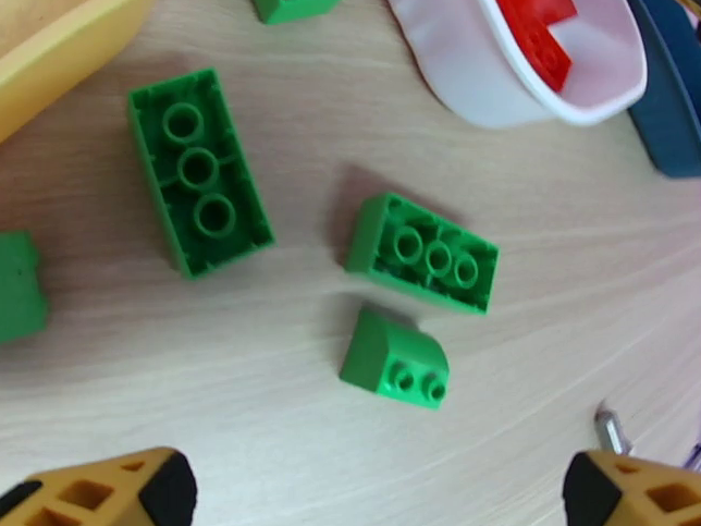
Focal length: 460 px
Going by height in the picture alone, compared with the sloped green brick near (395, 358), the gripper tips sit lower.
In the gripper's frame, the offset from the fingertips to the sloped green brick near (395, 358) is 0.5 cm to the right, 2.3 cm down and 6.9 cm forward.
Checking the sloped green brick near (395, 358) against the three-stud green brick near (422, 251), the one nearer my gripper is the sloped green brick.
